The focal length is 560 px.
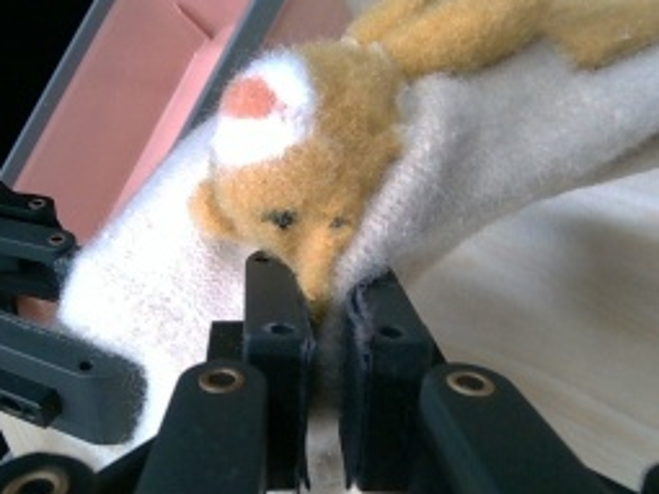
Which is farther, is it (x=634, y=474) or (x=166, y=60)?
(x=166, y=60)

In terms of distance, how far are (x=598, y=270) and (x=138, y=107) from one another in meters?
0.337

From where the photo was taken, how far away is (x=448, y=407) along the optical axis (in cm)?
6.5

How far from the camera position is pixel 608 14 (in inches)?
4.29

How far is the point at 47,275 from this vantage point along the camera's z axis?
0.164 m

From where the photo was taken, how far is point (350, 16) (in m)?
0.322

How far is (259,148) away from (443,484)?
0.190 feet

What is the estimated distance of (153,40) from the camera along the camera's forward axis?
415 millimetres

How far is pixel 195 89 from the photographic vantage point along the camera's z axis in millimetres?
430

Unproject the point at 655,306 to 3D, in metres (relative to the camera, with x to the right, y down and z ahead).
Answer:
(0.111, 0.020, 0.209)

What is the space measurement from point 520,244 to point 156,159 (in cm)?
28.7

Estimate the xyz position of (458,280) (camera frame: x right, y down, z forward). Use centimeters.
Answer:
(5.5, 1.4, 25.2)

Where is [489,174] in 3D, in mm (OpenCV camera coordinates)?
(27, -12, 101)

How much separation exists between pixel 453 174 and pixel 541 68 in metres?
0.027

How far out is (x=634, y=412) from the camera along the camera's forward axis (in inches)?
7.84

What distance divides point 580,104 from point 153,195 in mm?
87

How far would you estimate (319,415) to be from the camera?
0.093 meters

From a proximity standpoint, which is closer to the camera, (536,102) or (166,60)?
(536,102)

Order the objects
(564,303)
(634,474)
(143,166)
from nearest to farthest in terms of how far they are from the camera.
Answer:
1. (634,474)
2. (564,303)
3. (143,166)

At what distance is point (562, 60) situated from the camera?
107 millimetres

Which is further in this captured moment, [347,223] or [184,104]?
[184,104]

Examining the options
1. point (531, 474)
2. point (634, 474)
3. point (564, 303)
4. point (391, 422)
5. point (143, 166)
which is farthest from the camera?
point (143, 166)

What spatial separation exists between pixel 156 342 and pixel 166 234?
2.3cm
